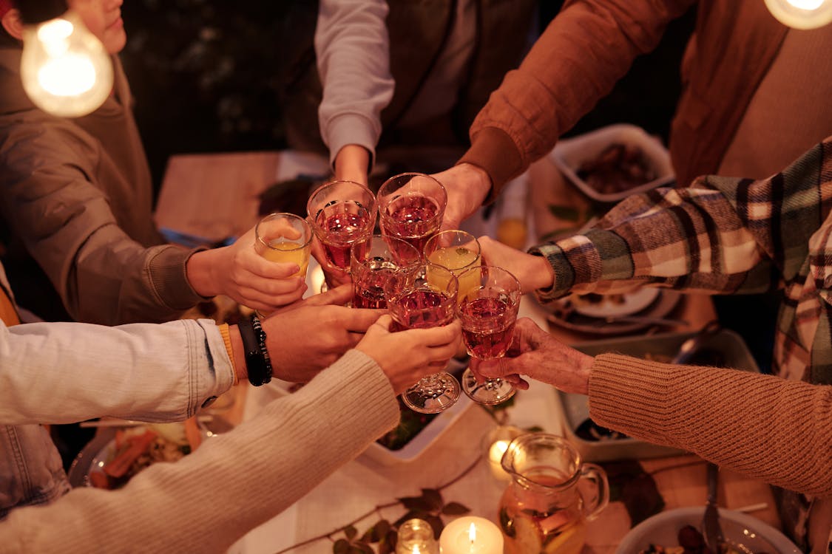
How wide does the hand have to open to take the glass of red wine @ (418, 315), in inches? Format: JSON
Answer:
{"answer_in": 2.6}
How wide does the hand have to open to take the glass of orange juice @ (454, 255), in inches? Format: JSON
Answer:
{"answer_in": 2.9}
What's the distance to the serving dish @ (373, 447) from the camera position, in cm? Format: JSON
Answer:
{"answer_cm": 131.3}
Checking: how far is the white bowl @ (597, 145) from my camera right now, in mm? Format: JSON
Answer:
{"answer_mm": 1825}
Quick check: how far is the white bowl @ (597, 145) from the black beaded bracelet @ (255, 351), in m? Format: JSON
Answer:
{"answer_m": 0.862}
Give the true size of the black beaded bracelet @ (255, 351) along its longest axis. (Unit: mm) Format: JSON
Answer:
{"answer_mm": 70}
